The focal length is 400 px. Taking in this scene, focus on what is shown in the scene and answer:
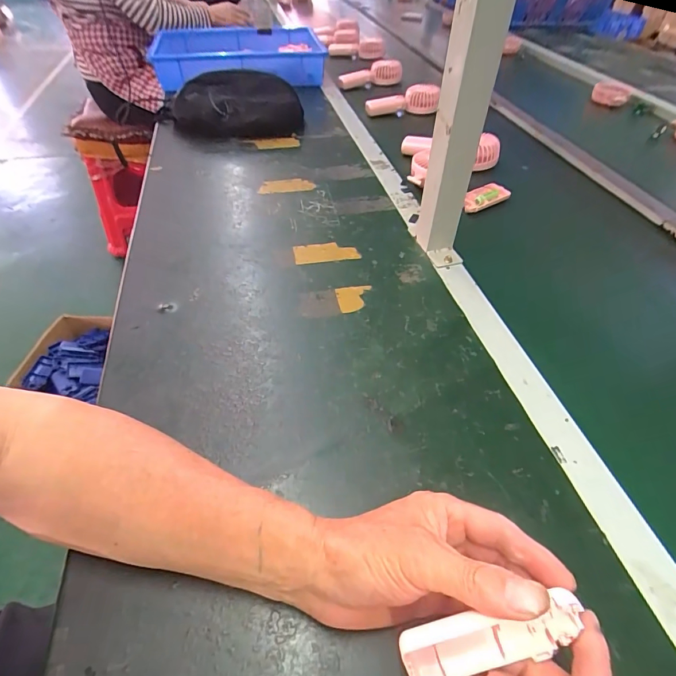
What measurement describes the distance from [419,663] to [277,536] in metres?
0.103

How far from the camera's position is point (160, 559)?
260 mm

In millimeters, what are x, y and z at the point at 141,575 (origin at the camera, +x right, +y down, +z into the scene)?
(-140, 169, 283)

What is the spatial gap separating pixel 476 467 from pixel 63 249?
1958 mm

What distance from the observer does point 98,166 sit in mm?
1444

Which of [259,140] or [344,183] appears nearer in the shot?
[344,183]

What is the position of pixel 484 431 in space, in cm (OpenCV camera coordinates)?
(13.5, 8.6, 36.7)

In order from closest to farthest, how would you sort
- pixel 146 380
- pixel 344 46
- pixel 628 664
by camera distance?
pixel 628 664 → pixel 146 380 → pixel 344 46

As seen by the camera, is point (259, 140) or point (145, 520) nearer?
point (145, 520)

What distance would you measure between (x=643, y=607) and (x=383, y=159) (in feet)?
2.416

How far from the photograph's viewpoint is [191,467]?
276 mm

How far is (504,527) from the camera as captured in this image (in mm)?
247

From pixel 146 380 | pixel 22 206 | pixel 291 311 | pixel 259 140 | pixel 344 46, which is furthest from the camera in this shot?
pixel 22 206

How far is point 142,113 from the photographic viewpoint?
1.269 m

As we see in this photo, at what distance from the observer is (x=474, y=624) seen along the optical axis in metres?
0.199

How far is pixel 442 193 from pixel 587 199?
469 millimetres

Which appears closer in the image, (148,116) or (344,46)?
(148,116)

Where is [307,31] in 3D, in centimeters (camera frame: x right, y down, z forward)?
(-8.8, -89.1, 115.7)

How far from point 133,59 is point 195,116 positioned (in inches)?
22.99

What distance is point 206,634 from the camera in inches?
10.24

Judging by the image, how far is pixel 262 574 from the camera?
0.243 m

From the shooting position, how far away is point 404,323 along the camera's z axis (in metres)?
0.456

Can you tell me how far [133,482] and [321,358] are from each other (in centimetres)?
20.7
